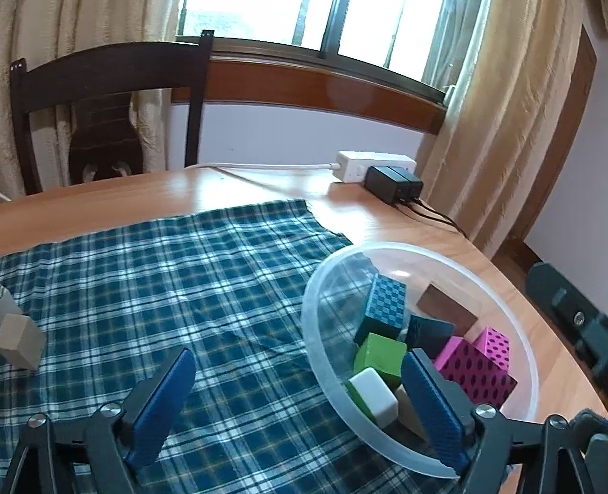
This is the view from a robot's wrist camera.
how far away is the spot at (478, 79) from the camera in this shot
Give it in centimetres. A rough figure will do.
72
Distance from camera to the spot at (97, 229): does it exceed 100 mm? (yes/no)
yes
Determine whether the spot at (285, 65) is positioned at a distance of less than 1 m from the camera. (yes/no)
yes
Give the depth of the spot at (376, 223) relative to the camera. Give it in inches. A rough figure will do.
15
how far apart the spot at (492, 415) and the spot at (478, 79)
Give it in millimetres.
1052
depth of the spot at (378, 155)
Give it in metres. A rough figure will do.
0.48
